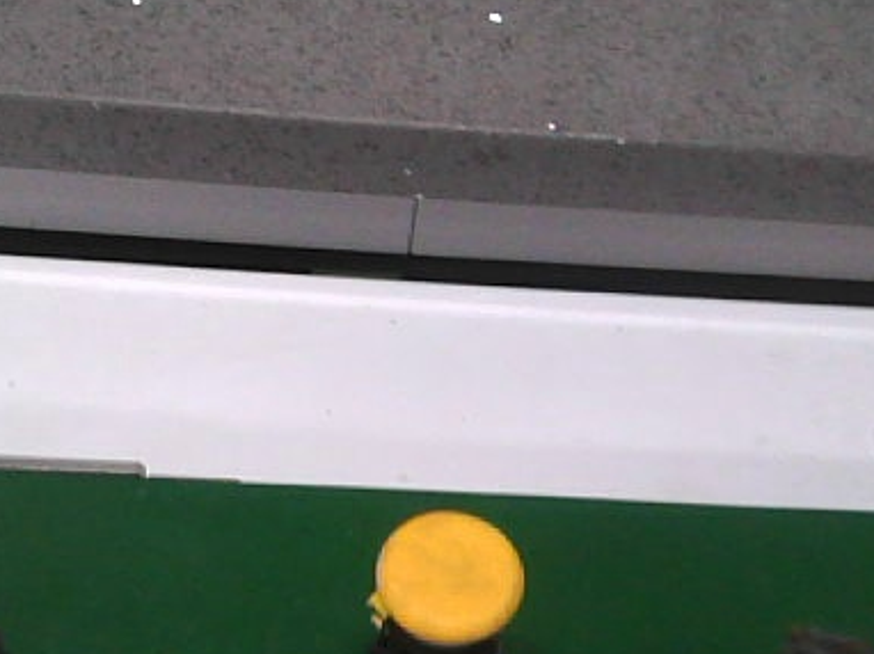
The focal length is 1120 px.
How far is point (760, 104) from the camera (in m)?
0.486
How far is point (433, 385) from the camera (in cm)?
50.3
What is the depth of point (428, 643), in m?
0.293
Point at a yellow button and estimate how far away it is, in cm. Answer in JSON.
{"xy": [451, 579], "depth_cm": 28.6}
